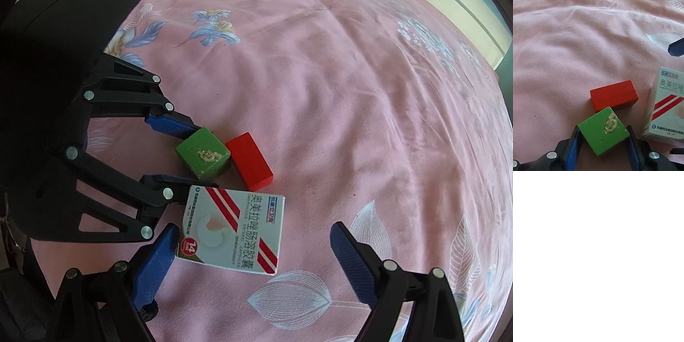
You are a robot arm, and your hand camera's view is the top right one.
The real-world width of the green block seen at (x=604, y=134) is close to 29 millimeters.
Straight-line distance, the green block seen at (x=604, y=134) to the pink floral bedspread seen at (x=550, y=42): 129 millimeters.
